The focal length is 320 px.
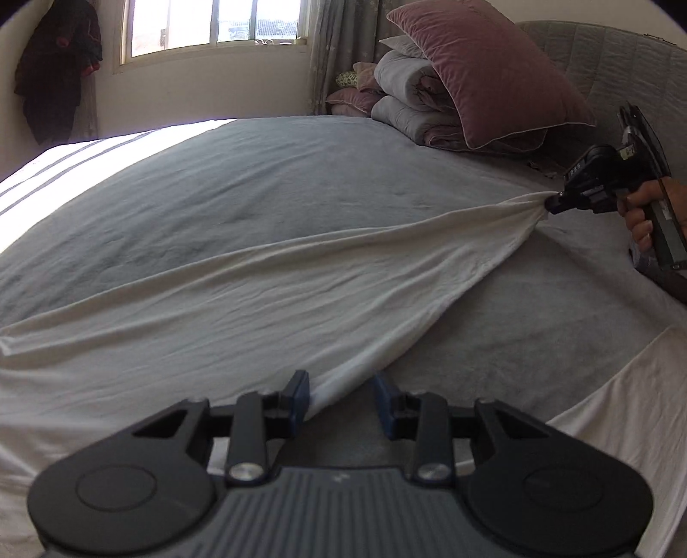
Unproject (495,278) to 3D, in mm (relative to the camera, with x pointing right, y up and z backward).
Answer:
(142, 22, -271)

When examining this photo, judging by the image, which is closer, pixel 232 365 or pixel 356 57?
pixel 232 365

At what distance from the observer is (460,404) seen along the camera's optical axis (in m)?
0.16

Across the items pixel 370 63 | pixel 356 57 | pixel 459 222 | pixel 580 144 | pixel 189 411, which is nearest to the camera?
pixel 189 411

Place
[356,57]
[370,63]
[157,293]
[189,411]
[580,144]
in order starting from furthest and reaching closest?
[356,57] > [370,63] > [580,144] > [157,293] > [189,411]

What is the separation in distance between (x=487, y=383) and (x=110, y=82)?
8.728 ft

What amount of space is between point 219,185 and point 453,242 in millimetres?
321

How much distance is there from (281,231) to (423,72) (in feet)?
2.54

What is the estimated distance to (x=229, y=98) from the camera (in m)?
1.81

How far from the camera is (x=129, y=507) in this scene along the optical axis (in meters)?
0.04

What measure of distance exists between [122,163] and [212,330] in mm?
651

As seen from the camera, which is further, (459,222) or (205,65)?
(205,65)

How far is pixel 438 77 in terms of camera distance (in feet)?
2.35

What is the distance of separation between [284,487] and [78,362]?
0.605ft

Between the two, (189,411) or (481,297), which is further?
(481,297)

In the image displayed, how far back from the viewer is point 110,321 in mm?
185

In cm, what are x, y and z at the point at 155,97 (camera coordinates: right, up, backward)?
(-129.5, 143.8, -162.3)

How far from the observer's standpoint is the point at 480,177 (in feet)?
1.87

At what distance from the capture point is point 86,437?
4.48 inches

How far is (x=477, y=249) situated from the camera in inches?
11.52

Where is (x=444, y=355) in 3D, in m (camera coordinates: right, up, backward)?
(0.064, -0.033, -0.191)

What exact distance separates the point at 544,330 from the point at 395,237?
156mm

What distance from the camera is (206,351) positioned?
0.18m
